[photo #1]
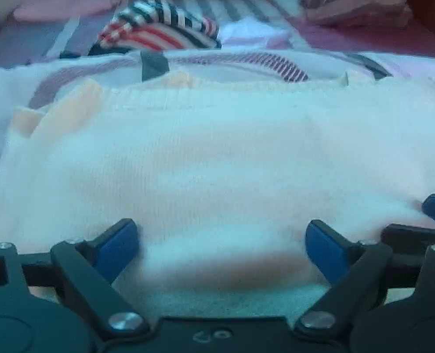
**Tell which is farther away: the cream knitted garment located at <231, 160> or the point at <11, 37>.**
point at <11, 37>

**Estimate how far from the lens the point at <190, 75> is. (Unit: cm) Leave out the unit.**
26.9

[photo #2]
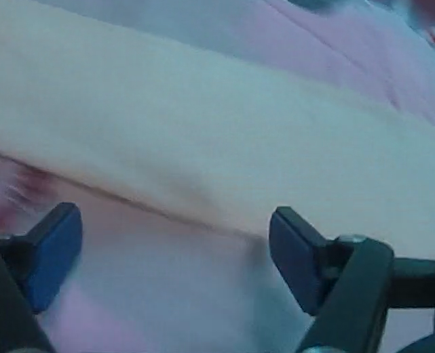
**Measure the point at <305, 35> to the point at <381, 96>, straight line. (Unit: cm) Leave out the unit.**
6.2

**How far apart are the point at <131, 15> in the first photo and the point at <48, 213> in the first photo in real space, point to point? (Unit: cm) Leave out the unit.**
67.9

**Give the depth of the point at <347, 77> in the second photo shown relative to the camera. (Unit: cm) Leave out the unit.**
30.3

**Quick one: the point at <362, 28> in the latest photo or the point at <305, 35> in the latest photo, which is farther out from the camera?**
point at <362, 28> in the latest photo

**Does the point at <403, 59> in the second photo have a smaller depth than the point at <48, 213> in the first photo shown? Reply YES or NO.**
NO

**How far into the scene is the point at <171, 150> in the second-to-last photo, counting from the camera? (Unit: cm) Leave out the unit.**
19.6

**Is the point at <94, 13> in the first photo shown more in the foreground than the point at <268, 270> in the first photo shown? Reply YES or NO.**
NO

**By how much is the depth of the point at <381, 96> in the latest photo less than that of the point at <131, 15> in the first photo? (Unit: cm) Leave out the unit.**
38.9

